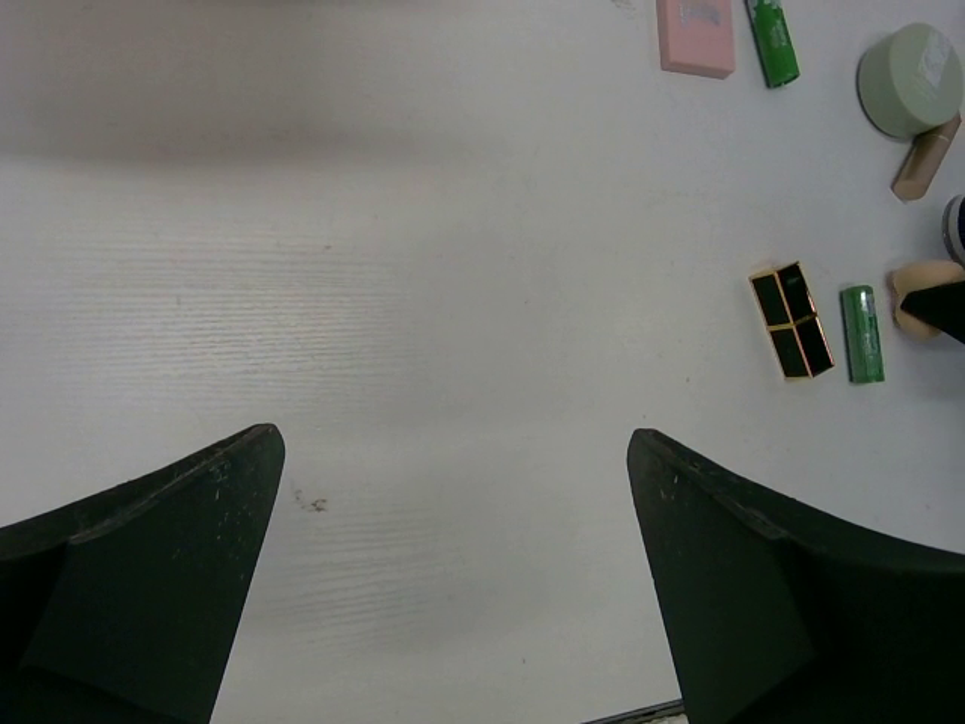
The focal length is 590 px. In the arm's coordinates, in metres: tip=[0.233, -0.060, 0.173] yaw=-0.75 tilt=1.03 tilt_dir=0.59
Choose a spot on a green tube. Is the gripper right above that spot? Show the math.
Green tube: pixel (778, 61)
Where the gripper would land: (356, 434)
Gap right in the picture ≈ 0.271 m
Gap up in the picture ≈ 0.251 m
Picture right, in the arm's axes = (cos(yaw), sin(yaw)) = (cos(-0.75), sin(-0.75)) = (0.732, -0.682)
Picture up, in the arm's axes = (-sin(yaw), cos(yaw)) = (0.682, 0.732)
Move = gap right * picture right + gap up * picture up = 0.271 * (0.732, -0.682) + 0.251 * (0.682, 0.732) = (0.370, -0.001) m
New position = tip + move = (0.233, -0.060) + (0.370, -0.001) = (0.603, -0.061) m
Distance to move = sqrt(0.370^2 + (-0.001)^2) = 0.370 m
Lined up (within 0.02 m)? 0.370 >= 0.02, so no
